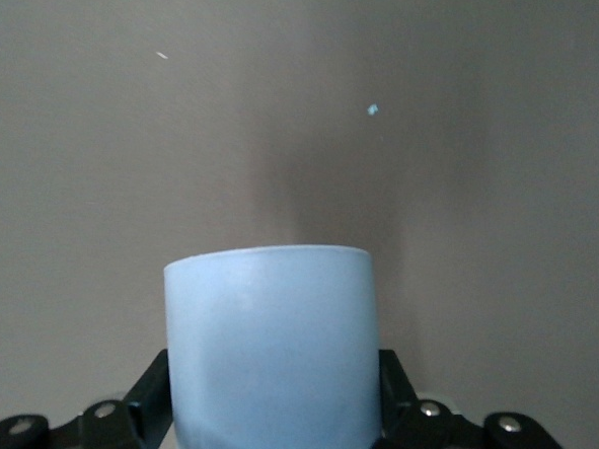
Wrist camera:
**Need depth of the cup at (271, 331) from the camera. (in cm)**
10.7 centimeters.

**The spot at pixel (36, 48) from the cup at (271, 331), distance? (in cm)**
27.9 centimeters.

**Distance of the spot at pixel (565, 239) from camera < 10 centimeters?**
No.

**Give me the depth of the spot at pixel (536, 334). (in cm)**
27.5 centimeters.

